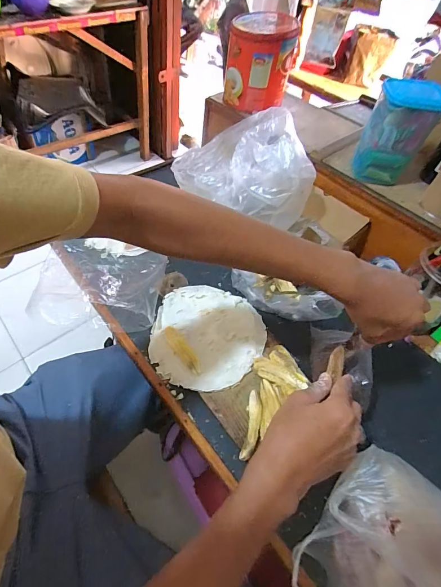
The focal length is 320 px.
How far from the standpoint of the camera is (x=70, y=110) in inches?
59.18

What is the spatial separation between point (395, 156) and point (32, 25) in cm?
128.2

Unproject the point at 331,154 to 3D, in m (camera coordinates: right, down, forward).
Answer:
(0.220, -0.282, 0.660)

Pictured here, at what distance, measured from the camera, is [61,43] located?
4.742 feet

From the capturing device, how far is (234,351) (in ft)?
1.759

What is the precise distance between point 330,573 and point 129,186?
1.549 ft

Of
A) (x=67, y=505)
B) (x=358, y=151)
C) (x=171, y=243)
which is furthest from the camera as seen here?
(x=358, y=151)

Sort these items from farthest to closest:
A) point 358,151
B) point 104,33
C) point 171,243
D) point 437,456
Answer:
point 104,33 → point 358,151 → point 437,456 → point 171,243

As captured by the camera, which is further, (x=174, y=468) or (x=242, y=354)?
(x=174, y=468)

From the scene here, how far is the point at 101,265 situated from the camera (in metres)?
0.586

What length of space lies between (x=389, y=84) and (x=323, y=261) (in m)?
0.413

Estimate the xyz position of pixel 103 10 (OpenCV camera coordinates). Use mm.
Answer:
(-448, -1080, 1144)

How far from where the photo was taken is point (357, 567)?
1.279 ft

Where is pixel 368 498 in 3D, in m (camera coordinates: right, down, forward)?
(0.152, 0.213, 0.363)

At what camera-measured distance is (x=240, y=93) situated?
28.37 inches

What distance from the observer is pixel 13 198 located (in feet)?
0.674

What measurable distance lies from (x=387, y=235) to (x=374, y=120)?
205mm

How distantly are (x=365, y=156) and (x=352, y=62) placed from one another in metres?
1.851

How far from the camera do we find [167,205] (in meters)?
0.287

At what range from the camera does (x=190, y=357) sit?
20.21 inches

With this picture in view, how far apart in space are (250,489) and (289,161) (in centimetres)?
47.3

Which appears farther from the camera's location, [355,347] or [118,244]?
[118,244]

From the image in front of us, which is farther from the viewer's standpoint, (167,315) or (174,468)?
(174,468)
